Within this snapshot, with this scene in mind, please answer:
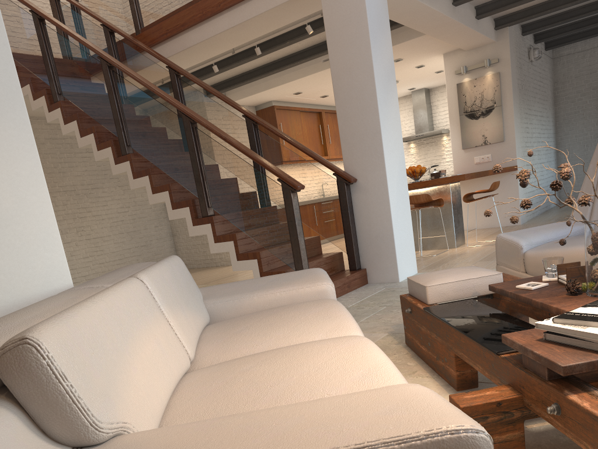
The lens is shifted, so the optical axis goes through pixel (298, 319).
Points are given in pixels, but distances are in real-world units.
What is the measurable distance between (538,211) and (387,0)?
531cm

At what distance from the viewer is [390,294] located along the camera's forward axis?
176 inches

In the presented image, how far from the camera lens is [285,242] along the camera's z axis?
447cm

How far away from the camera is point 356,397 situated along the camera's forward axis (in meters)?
1.08

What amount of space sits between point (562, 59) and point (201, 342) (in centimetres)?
1089

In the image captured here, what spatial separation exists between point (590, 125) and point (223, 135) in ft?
28.6

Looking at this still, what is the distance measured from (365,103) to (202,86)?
6.54 ft

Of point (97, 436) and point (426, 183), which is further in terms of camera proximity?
point (426, 183)

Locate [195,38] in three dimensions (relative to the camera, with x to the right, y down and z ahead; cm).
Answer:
(-120, -324, 588)

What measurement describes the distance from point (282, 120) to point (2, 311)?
8566 millimetres

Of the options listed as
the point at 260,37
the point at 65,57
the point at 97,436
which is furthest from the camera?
the point at 260,37

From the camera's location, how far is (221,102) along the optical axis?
8990 millimetres

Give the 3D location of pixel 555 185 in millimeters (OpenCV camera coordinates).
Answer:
(934, -488, 1857)

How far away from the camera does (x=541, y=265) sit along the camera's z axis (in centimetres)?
293

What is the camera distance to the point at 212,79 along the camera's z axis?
821 centimetres

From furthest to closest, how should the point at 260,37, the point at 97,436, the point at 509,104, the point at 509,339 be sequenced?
the point at 509,104, the point at 260,37, the point at 509,339, the point at 97,436

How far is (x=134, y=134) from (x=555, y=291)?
4.52 m

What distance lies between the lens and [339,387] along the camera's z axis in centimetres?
133

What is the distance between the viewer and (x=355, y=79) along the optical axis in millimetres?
4690

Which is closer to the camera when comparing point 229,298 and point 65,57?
point 229,298

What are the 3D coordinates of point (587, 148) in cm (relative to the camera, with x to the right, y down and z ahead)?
(573, -339, 1013)

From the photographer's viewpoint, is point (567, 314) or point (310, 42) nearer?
point (567, 314)

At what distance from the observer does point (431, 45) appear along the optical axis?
295 inches
